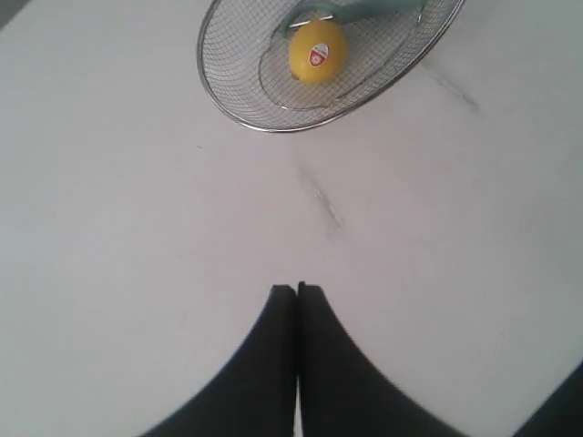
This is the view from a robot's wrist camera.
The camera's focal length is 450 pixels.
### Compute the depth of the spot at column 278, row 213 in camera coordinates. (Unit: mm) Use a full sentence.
Along the camera's viewing axis, the spot at column 278, row 213 is 470 millimetres out.

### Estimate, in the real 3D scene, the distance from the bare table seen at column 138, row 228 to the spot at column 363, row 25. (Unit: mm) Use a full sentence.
The distance from the bare table seen at column 138, row 228 to the spot at column 363, row 25 is 335 millimetres.

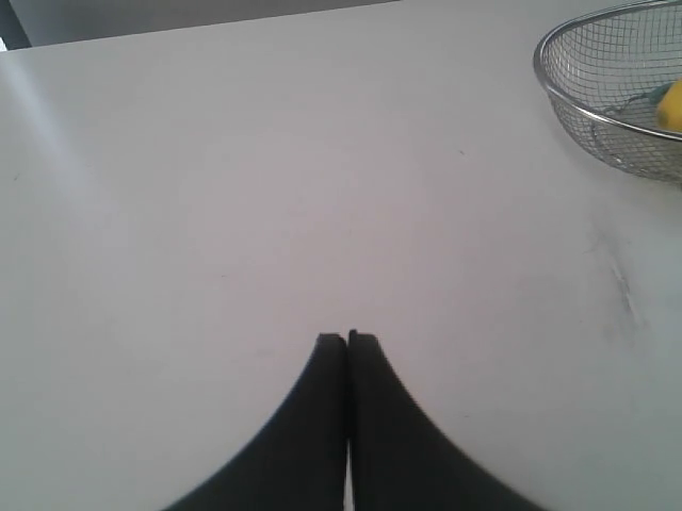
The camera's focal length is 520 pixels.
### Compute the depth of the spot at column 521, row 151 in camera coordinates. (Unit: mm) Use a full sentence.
Along the camera's viewing axis, the spot at column 521, row 151 is 402 millimetres out.

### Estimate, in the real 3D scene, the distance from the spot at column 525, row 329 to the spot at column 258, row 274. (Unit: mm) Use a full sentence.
The distance from the spot at column 525, row 329 to the spot at column 258, row 274 is 156 millimetres.

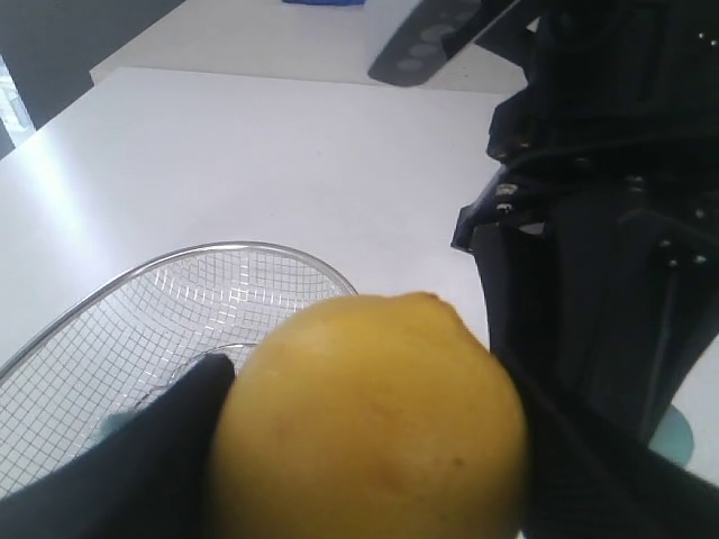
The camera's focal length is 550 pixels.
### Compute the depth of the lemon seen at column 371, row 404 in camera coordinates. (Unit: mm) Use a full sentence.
Along the camera's viewing axis, the lemon seen at column 371, row 404 is 83 millimetres out.

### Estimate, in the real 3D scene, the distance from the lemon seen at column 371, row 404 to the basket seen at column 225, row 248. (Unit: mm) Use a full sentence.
The distance from the lemon seen at column 371, row 404 to the basket seen at column 225, row 248 is 291 millimetres.

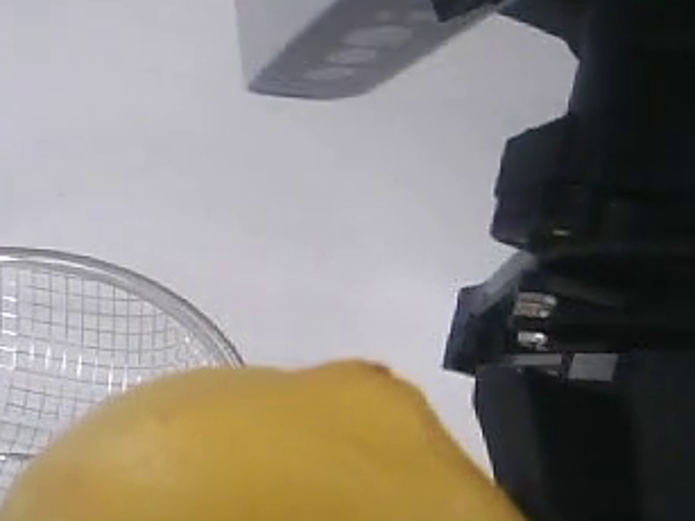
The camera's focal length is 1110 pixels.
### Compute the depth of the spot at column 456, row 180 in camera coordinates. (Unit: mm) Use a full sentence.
Along the camera's viewing axis, the spot at column 456, row 180 is 524 millimetres out.

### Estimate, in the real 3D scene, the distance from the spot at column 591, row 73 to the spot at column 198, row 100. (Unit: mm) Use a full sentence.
The distance from the spot at column 591, row 73 to the spot at column 198, row 100 is 431 millimetres.

